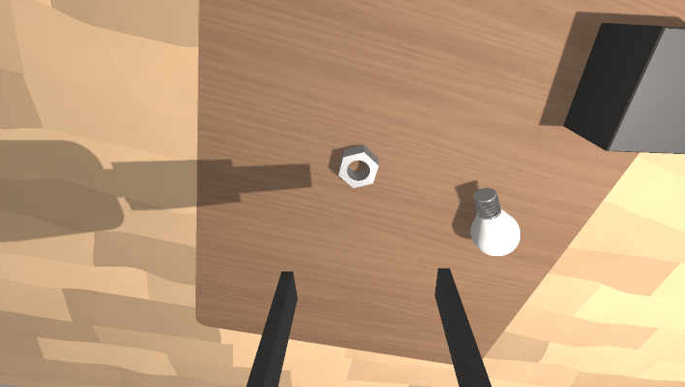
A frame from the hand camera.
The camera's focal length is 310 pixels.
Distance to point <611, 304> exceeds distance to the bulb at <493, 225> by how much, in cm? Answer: About 7.8 cm.
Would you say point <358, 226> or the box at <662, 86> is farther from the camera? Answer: Point <358, 226>.
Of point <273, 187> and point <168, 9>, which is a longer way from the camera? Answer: Point <273, 187>.
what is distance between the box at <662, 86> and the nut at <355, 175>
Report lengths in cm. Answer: About 18.1 cm.
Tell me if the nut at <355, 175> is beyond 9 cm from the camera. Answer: Yes.
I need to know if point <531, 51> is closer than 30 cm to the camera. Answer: Yes.
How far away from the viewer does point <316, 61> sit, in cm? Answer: About 19.4 cm.
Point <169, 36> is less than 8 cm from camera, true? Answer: No.
